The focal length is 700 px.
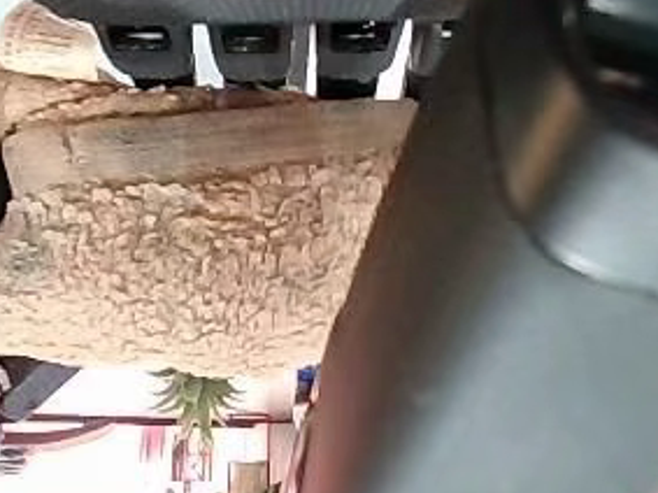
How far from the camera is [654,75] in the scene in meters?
0.05

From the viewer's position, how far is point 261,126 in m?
0.14

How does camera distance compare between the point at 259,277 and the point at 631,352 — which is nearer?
the point at 631,352

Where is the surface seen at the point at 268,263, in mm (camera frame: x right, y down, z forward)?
(-12, 3, 138)

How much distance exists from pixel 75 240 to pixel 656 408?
11.1 centimetres

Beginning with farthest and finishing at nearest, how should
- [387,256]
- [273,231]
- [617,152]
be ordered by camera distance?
[273,231] → [387,256] → [617,152]

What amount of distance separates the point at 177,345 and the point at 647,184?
110 millimetres

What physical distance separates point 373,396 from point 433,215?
23mm

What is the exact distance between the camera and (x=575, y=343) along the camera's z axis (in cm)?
5.9

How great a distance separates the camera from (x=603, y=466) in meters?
0.07

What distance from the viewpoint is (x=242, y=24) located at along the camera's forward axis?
0.10m

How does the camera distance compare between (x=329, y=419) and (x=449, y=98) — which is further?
(x=329, y=419)

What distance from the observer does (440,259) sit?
63 millimetres

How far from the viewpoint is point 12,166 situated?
150 mm

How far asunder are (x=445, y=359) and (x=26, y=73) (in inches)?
4.96

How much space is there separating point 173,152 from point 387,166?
0.04 m

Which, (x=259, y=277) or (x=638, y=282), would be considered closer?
(x=638, y=282)

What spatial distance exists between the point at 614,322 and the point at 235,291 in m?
0.09

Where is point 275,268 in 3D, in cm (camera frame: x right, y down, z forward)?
(-1.1, 0.4, 13.8)

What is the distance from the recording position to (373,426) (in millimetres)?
77

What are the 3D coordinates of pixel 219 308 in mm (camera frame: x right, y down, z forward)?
(-22, 12, 139)

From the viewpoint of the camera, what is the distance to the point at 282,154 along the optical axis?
0.14m

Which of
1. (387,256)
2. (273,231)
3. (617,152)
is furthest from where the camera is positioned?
(273,231)
